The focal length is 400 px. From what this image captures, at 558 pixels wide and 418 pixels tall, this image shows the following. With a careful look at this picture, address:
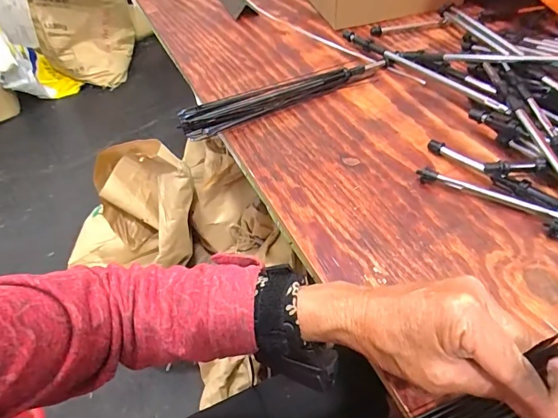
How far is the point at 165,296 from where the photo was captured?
1.034 feet

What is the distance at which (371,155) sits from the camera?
0.52 metres

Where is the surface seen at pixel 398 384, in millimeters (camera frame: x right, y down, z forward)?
(97, 142, 326)

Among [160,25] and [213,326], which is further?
[160,25]

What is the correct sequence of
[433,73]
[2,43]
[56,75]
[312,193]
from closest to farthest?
1. [312,193]
2. [433,73]
3. [2,43]
4. [56,75]

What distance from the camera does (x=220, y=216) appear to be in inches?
35.11

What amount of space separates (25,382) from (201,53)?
0.64 meters

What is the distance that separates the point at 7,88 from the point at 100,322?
2438mm

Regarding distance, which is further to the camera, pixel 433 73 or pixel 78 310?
pixel 433 73

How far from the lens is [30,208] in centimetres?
181.2

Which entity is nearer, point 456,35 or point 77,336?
point 77,336

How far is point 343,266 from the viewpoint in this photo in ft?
1.35

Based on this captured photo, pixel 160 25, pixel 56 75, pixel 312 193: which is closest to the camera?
pixel 312 193

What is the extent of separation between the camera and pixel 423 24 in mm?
759

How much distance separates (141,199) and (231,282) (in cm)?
63.8

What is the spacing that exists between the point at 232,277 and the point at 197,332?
4.9 cm

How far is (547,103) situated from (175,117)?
1.80 meters

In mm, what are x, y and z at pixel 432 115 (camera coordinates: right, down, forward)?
(219, -132, 572)

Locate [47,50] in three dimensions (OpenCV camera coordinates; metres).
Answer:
(-1.405, -0.963, 2.443)

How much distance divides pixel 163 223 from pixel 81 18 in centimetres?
221.0

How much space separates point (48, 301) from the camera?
0.27 m

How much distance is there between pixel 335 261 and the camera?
41.4cm

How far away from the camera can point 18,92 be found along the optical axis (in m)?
2.19
